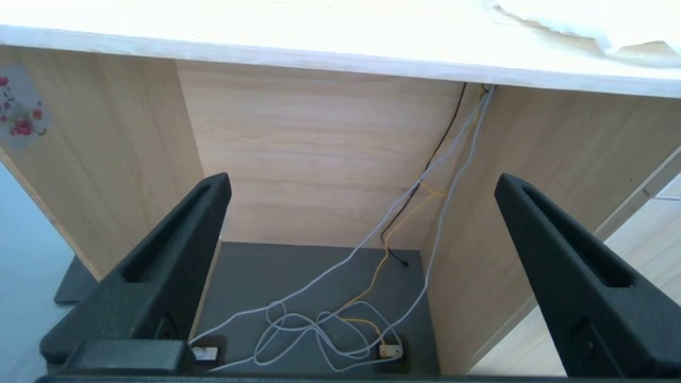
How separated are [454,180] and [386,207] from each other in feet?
0.805

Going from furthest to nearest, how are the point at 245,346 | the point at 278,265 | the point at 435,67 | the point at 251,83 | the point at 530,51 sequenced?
the point at 278,265, the point at 245,346, the point at 251,83, the point at 530,51, the point at 435,67

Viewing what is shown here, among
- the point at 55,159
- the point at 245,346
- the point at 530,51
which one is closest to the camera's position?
the point at 530,51

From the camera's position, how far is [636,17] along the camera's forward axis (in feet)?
1.079

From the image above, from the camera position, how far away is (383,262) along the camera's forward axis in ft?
4.382

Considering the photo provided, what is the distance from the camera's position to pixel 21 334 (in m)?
1.088

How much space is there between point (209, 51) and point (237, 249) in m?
1.109

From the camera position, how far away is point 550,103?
2.221 feet

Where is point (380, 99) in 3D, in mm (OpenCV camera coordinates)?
(101, -251, 932)

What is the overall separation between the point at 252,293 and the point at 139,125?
690 mm

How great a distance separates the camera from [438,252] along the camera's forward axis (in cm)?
118.3

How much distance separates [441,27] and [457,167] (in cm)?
72.5

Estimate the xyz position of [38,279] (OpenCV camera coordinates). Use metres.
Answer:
(-0.993, 0.269, 1.198)

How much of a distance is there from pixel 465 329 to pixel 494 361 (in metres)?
0.108

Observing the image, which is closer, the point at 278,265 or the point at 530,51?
the point at 530,51

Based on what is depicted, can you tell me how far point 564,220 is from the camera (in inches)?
4.22

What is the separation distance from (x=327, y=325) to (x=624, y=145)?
935mm

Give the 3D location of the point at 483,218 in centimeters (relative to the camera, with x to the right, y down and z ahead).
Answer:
(35.5, 5.3, 90.4)

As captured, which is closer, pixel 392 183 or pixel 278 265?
pixel 392 183

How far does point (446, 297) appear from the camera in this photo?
43.86 inches

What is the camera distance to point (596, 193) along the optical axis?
21.79 inches

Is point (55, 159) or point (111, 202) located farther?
point (111, 202)

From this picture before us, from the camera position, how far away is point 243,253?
1.316 m
